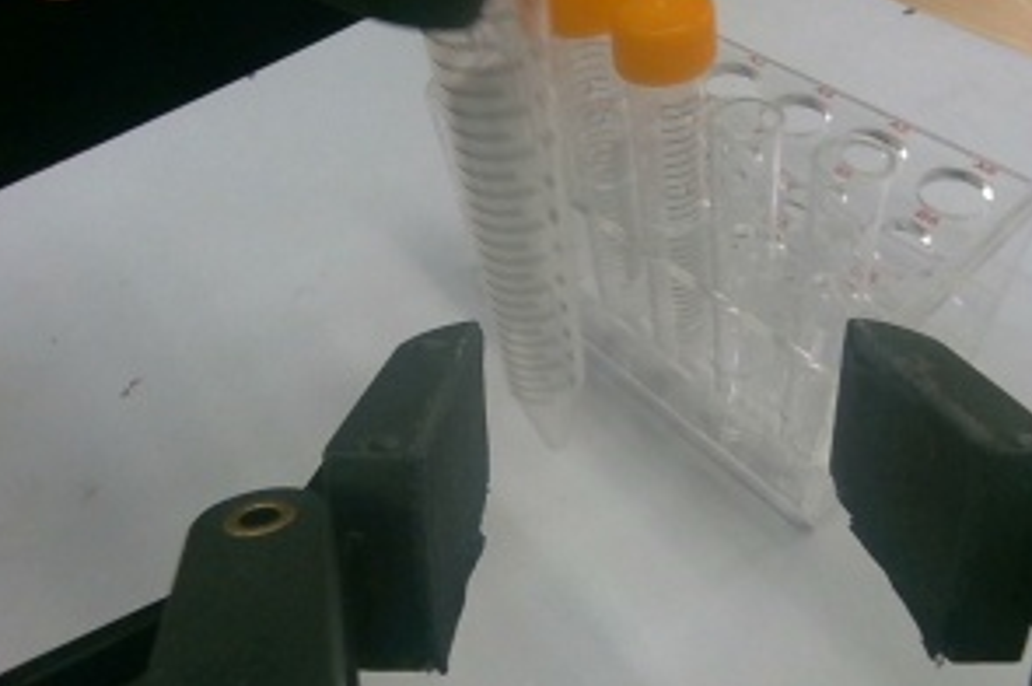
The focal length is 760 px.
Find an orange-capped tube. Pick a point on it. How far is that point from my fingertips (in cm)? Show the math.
Where the fingertips would meet: pixel (668, 432), depth ≈ 11.2 cm
Orange-capped tube: pixel (666, 12), depth ≈ 14.5 cm
Forward = object depth - fingertip depth = 14.5 - 11.2 = 3.3 cm
Right of the fingertips ≈ 0.2 cm
Down from the fingertips ≈ -7.8 cm
Distance = √(forward² + right² + down²) = √(3.3² + 0.2² + (-7.8)²) = 8.5 cm
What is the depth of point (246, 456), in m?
0.24
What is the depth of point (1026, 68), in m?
0.32
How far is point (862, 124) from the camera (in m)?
0.20
